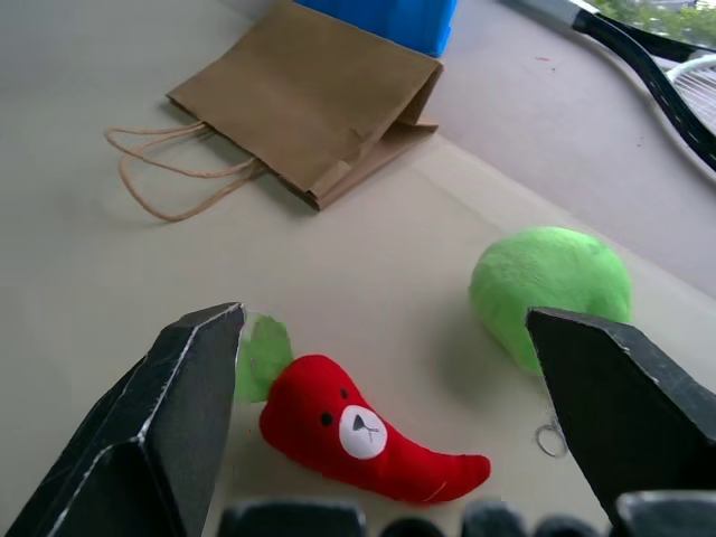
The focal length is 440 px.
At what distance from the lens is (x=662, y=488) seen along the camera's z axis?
63mm

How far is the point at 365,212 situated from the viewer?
0.32 meters

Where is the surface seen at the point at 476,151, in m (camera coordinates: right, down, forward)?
(0.102, -0.096, 0.362)

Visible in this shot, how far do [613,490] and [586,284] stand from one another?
179mm

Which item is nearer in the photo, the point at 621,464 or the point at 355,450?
the point at 621,464

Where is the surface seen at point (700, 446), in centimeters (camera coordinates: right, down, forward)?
(4.6, 2.4, 5.8)

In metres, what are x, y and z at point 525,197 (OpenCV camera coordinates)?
(0.131, -0.054, 0.334)

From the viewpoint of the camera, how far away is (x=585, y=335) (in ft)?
0.27

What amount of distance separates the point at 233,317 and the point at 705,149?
416 mm

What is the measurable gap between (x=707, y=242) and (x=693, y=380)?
1.083ft

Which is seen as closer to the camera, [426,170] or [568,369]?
[568,369]

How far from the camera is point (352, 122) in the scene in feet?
1.15

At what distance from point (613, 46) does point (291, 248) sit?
38.1 cm

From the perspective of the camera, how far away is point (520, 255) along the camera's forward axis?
0.23 m

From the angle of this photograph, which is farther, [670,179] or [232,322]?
[670,179]

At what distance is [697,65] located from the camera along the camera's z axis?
0.41 m

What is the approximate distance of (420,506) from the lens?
0.19m

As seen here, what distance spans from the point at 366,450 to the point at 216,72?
367mm

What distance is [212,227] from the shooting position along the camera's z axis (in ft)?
0.98

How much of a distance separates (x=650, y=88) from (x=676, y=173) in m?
0.09

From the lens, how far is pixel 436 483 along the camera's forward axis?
0.613 ft

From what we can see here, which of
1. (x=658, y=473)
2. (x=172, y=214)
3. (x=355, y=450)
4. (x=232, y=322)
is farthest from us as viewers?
(x=172, y=214)

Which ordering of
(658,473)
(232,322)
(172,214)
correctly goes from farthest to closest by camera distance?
(172,214), (232,322), (658,473)
